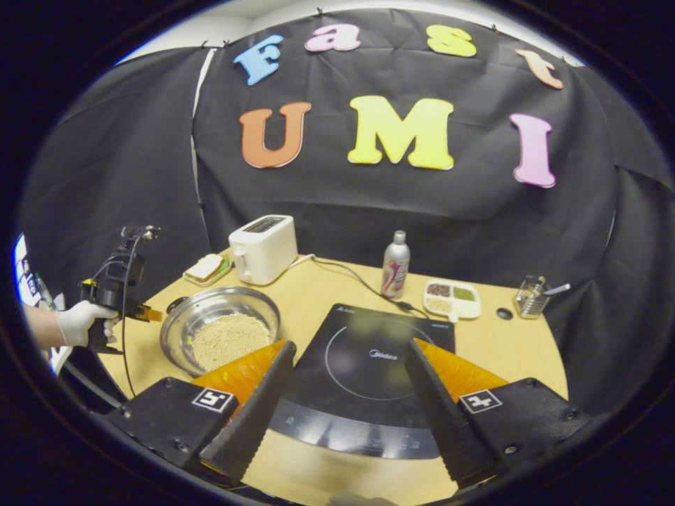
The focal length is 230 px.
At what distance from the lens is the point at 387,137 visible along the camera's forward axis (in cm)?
65.6

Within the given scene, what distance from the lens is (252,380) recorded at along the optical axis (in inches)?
3.58

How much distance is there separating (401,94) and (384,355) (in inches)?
34.51

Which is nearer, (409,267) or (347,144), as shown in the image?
(347,144)

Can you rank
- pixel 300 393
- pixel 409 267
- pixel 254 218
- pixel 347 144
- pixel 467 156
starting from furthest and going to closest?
pixel 254 218, pixel 409 267, pixel 347 144, pixel 467 156, pixel 300 393

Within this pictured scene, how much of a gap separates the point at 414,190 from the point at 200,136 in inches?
42.57

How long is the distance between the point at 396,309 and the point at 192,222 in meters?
1.027

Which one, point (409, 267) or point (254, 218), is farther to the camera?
point (254, 218)

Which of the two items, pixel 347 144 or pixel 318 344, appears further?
pixel 347 144

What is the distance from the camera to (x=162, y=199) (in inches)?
28.84

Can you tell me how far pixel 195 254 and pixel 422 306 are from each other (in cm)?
108.2

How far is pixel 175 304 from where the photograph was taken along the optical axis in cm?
53.4

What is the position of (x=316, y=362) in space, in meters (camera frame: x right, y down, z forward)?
(-0.037, 0.212, 0.342)

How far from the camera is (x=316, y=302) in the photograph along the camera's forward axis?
58.2 centimetres

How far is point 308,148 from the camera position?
29.59 inches

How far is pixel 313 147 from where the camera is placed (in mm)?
744

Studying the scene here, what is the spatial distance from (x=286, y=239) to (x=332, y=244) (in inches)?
8.20

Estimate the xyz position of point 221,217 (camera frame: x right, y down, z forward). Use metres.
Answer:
(-0.578, -0.201, 1.004)

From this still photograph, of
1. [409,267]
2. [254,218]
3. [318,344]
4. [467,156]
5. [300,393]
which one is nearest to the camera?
[300,393]

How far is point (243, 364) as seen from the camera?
107mm

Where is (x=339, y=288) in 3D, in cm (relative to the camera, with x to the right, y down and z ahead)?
(0.5, 11.6, 64.3)

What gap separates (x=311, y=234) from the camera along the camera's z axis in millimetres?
873

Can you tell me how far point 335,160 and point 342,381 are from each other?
2.434 feet
